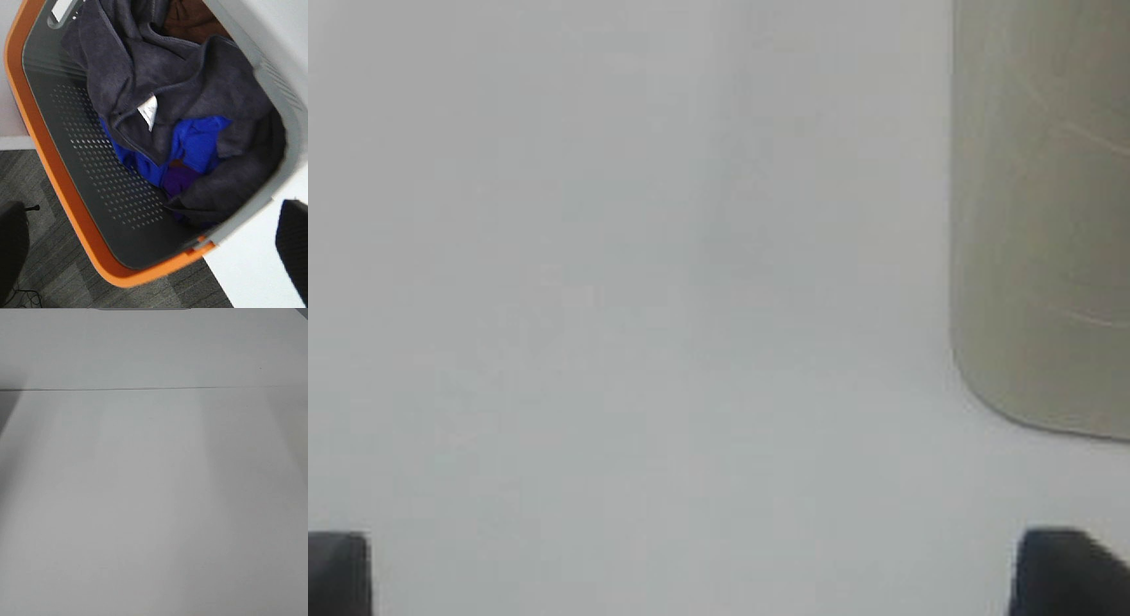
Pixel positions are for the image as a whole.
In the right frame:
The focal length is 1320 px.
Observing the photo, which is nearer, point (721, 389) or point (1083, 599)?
point (1083, 599)

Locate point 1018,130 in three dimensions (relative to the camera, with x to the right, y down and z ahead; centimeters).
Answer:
(8.0, -4.8, 35.8)

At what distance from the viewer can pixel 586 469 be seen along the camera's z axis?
16.00 inches

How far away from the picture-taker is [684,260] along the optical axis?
46.1cm

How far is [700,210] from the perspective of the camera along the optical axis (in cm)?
47.6

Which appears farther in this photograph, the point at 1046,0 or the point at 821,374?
the point at 821,374

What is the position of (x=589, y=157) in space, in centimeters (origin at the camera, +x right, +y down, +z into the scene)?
(-4.8, -5.6, 48.9)

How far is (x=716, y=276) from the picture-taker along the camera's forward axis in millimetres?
457

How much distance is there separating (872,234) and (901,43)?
0.105 meters

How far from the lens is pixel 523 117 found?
0.501 metres

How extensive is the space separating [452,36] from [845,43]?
0.521 ft

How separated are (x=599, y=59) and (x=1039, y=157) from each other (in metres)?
0.224

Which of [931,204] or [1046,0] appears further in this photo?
[931,204]

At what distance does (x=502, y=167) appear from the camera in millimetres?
483

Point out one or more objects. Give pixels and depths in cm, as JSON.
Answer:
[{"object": "white table", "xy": [375, 170], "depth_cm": 47.9}]

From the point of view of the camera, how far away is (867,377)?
0.434m

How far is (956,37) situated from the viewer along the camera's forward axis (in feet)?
1.706

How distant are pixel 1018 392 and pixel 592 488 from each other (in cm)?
13.5
